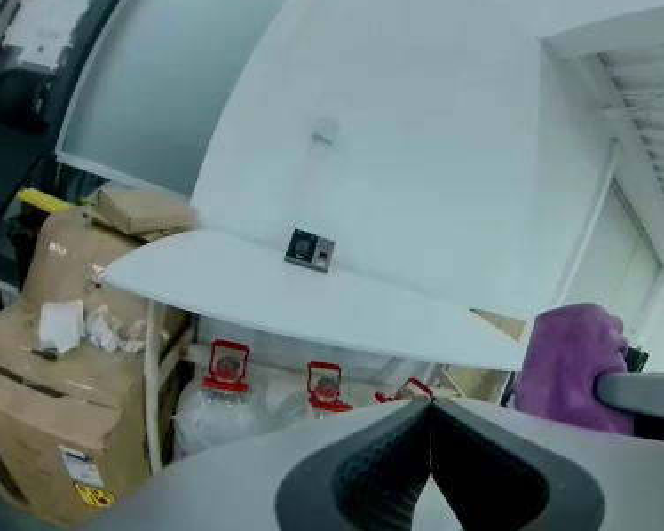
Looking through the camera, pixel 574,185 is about 137.5 cm away.
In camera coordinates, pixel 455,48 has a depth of 101.2 cm.
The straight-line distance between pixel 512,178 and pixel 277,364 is 152.1 cm.
